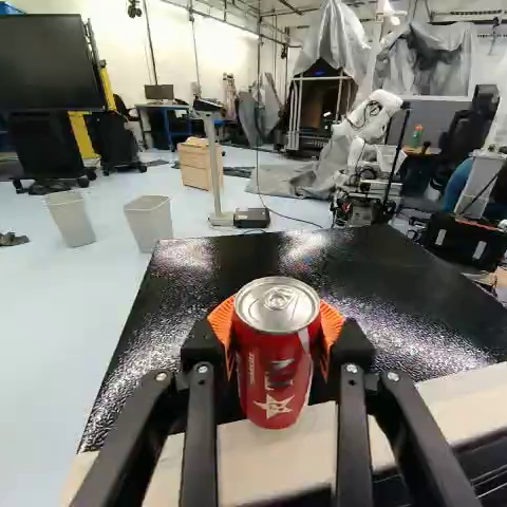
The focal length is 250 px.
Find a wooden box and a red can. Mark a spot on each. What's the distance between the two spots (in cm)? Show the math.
Wooden box: pixel (192, 152), depth ≈ 324.8 cm
Red can: pixel (277, 322), depth ≈ 15.0 cm
Offset in the image plane ≈ 184.4 cm
Depth offset = 324.8 - 15.0 = 309.8 cm
Total distance = √(offset in the image plane² + depth offset²) = √(184.4² + 309.8²) = 360.5 cm
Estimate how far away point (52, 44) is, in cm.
249.1
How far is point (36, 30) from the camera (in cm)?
240.4
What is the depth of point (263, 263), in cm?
40.9
